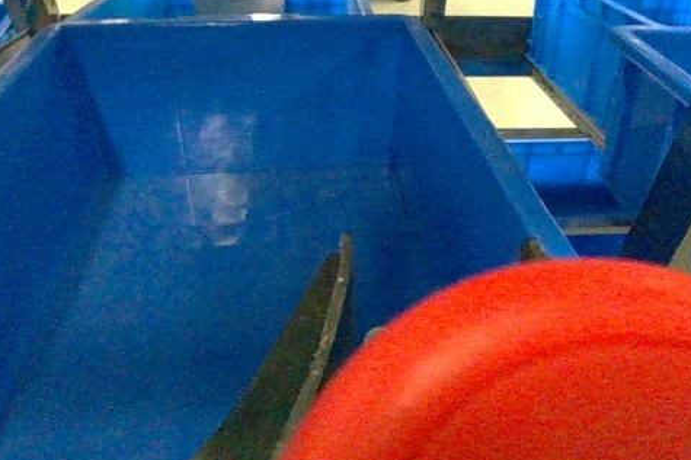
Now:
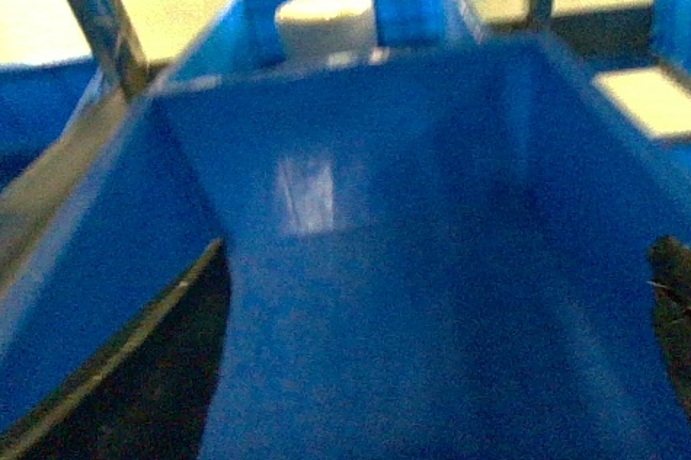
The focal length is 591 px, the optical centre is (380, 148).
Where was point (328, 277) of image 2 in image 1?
[206, 206]
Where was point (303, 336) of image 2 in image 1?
[177, 250]
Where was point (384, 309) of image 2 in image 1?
[252, 233]
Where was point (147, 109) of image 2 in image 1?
[51, 36]
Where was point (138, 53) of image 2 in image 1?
[51, 6]
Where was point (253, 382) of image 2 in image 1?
[127, 281]
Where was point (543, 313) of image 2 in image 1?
[384, 244]
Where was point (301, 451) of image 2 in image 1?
[162, 333]
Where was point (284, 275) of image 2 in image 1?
[167, 202]
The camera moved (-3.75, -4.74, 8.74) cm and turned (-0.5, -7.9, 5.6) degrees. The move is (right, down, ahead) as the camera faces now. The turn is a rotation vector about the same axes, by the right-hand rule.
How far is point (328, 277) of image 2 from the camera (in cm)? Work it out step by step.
Same point in image 1: (206, 206)
Lens distortion: small
With the camera's turn undone = (206, 206) rotated by (0.5, 7.9, -5.6) degrees = (298, 211)
Shift in y = 211 - 277 = -66 px
Pixels from centre = 211 - 148 = 63 px
Depth = (focal length * move down - pixels from centre * move ahead) / shift = (591 * (-4.74) - 63 * 8.74) / (-66) = (-2801.34 - 550.62) / (-66) = -3351.96 / (-66) = 50.8 cm
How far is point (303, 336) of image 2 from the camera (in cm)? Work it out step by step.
Same point in image 1: (177, 250)
Lens distortion: small
With the camera's turn undone = (177, 250) rotated by (0.5, 7.9, -5.6) degrees = (275, 256)
Shift in y = 256 - 336 = -80 px
Pixels from centre = 256 - 148 = 108 px
Depth = (focal length * move down - pixels from centre * move ahead) / shift = (591 * (-4.74) - 108 * 8.74) / (-80) = (-2801.34 - 943.92) / (-80) = -3745.26 / (-80) = 46.8 cm
